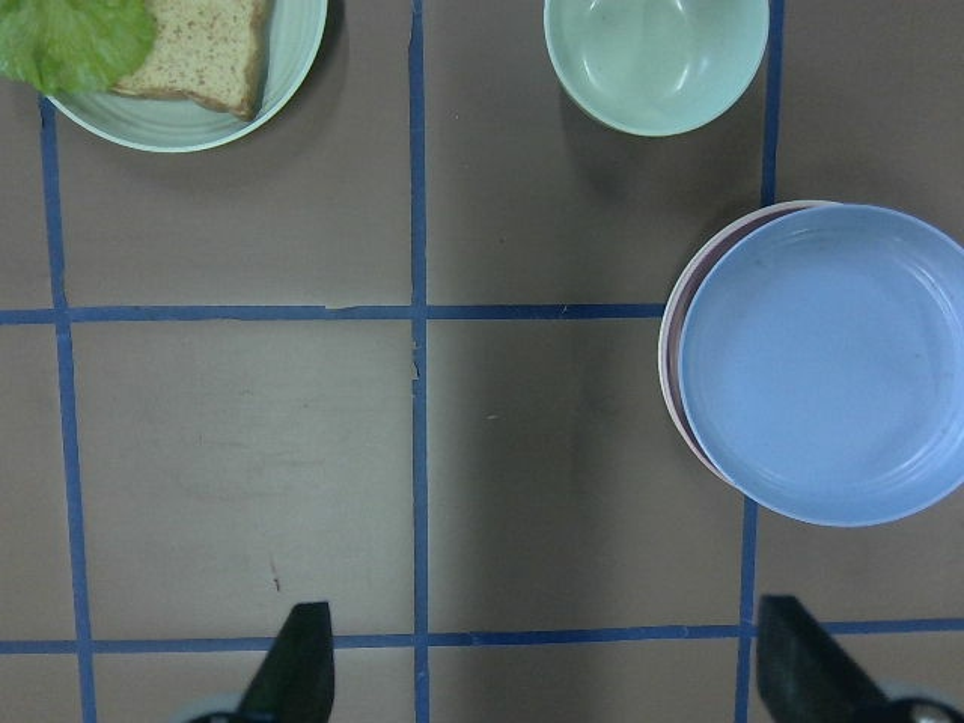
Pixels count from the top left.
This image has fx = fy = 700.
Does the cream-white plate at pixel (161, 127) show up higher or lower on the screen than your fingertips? In the image, the cream-white plate at pixel (161, 127) appears higher than the fingertips.
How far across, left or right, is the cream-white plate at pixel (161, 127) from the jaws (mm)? Roughly 223 mm to the left.
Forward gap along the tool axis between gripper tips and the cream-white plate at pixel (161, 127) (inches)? Roughly 12.2 in ahead of the tips.
